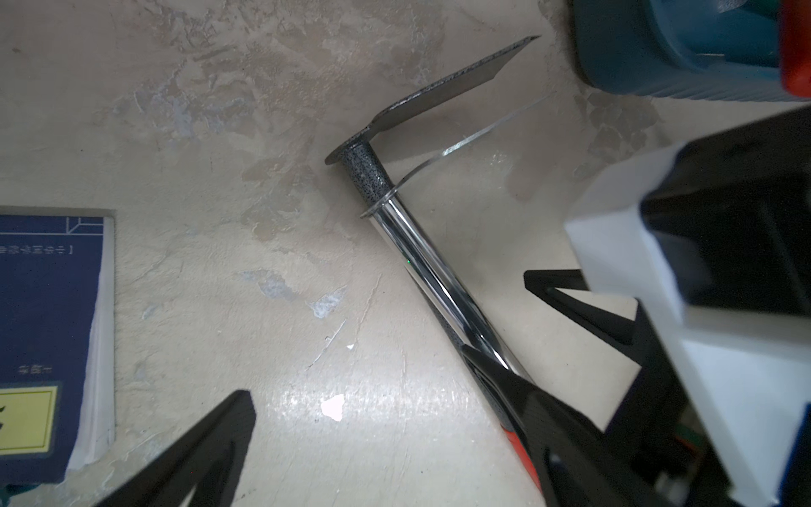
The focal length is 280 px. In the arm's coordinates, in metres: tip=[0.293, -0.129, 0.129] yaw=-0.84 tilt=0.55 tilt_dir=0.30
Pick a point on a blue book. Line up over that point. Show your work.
Blue book: pixel (57, 405)
Where the gripper would land: (354, 326)
Gap right in the picture: about -0.157 m
Gap up in the picture: about -0.025 m
Picture right, in the arm's axes = (cos(yaw), sin(yaw)) = (cos(-0.84), sin(-0.84)) = (0.667, -0.745)
Picture up, in the arm's axes = (-sin(yaw), cos(yaw)) = (0.745, 0.667)
Move = gap right * picture right + gap up * picture up = -0.157 * (0.667, -0.745) + (-0.025) * (0.745, 0.667) = (-0.123, 0.100) m
Goal = tip + move = (0.293, -0.129) + (-0.123, 0.100) = (0.170, -0.029) m
Length of the move = sqrt((-0.123)^2 + 0.100^2) = 0.159 m
Already lined up (within 0.02 m)? 0.159 >= 0.02, so no
